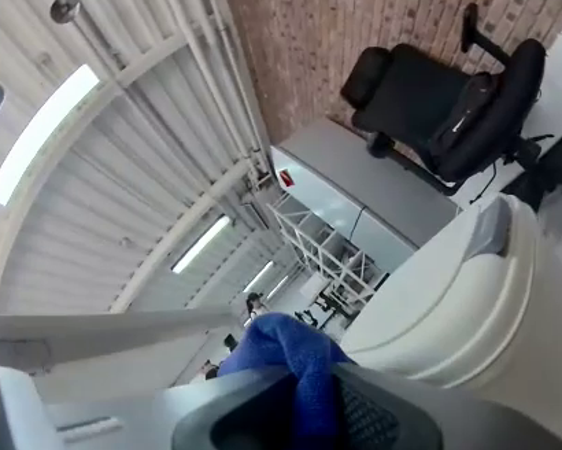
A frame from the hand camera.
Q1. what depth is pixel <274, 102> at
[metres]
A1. 2.122

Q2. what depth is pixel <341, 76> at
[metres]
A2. 1.266

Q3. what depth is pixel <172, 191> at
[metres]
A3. 2.692

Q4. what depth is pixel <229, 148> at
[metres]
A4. 2.971

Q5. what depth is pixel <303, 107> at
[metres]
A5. 1.835

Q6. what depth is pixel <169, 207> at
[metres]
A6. 2.797

